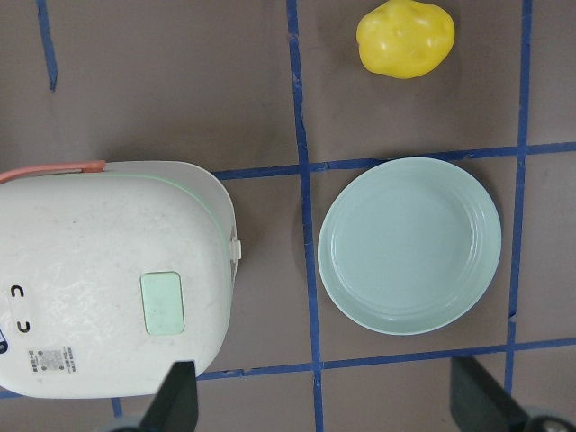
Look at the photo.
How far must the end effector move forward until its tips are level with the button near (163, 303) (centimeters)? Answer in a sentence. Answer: Counting only the direction the gripper points, the button near (163, 303) is ahead of the jaw tips by 12.0 centimeters.
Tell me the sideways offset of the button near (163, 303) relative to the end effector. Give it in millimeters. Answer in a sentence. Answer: The left/right displacement of the button near (163, 303) relative to the tool tip is 98 millimeters left.
